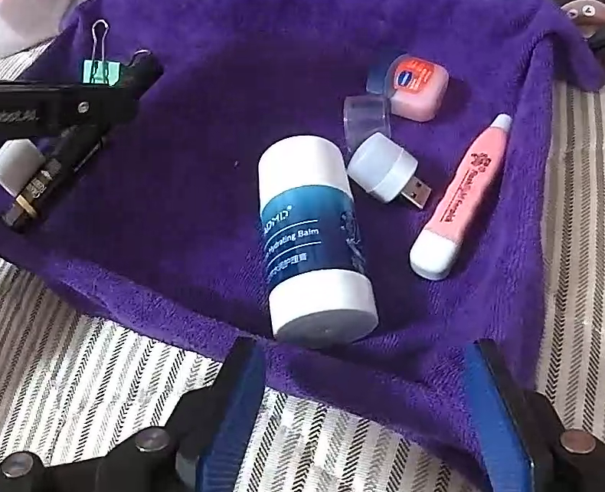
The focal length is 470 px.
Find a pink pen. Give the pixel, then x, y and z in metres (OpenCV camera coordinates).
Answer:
(459, 195), at (0.062, -0.020, 0.179)

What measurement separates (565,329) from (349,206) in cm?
9.6

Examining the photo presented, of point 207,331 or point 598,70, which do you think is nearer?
point 207,331

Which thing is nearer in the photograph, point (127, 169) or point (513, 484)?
point (513, 484)

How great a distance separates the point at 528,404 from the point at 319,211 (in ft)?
0.324

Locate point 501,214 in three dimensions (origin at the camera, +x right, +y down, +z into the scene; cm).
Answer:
(7.5, -1.2, 16.8)

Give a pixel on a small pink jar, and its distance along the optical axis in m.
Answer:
(413, 85), 0.208 m

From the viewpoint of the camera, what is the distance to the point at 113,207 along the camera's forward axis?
9.20 inches

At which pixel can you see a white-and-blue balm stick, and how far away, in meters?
(313, 237), 0.157 meters

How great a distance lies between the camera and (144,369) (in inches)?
7.44

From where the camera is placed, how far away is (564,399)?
5.71 inches

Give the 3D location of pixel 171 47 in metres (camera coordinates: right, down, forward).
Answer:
(-0.095, -0.136, 0.300)

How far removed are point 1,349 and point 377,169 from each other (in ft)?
0.702

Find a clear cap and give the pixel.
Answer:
[367, 114]

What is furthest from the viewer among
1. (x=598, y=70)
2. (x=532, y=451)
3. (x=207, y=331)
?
(x=598, y=70)

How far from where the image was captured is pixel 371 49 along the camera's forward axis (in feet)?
0.813

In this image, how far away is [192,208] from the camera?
0.221 metres

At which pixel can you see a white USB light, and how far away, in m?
(386,168), 0.182 m

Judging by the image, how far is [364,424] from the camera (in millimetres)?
158

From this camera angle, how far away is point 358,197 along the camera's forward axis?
202 mm

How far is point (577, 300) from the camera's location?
163mm

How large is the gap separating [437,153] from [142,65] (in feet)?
0.553
